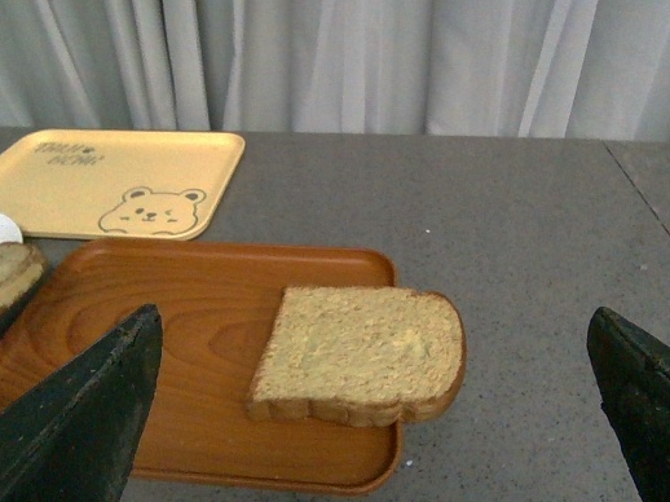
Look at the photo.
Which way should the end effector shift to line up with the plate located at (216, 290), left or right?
Pretty sure it's left.
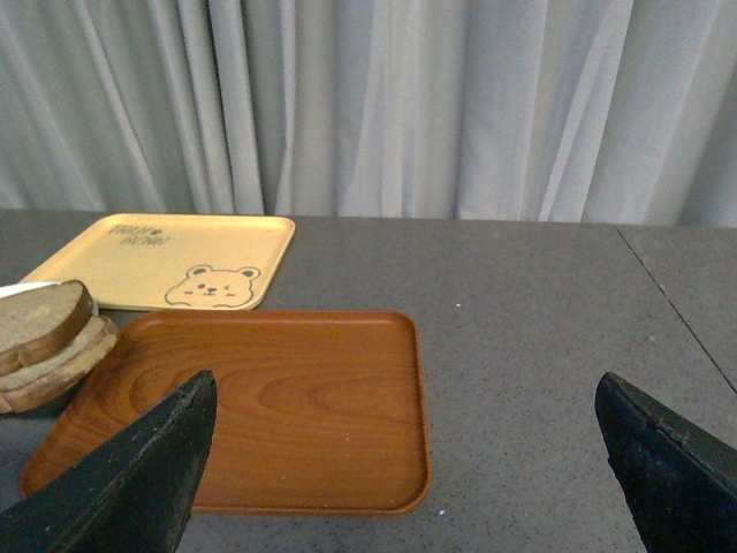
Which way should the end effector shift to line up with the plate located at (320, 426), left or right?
Pretty sure it's left.
